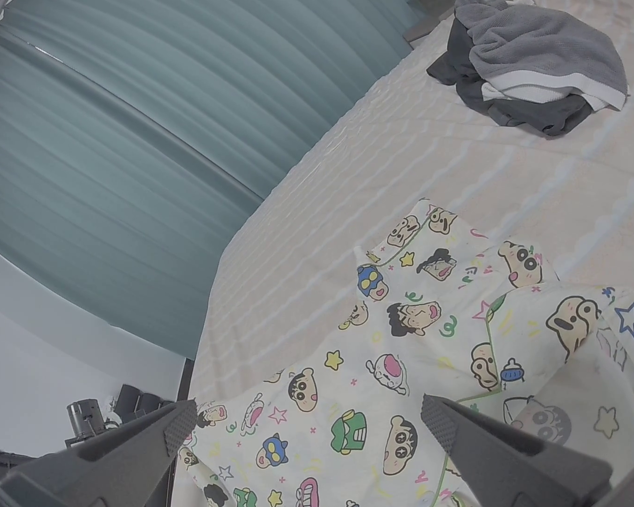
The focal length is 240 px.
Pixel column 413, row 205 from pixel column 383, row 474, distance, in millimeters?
338 mm
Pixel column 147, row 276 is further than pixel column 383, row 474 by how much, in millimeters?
1378 mm
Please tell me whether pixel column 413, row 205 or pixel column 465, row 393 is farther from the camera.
Pixel column 413, row 205
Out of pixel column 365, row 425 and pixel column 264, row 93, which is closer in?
Pixel column 365, row 425
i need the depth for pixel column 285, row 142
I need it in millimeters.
1296 mm
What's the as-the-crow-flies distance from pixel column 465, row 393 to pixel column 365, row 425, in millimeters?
106 mm
